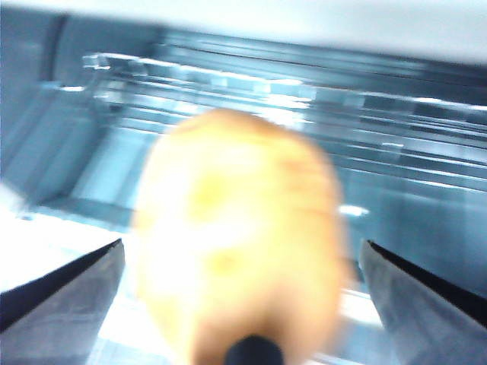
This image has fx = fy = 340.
- TCP centering move for the potato @ 237,236: Left 0.3 centimeters and up 2.9 centimeters.
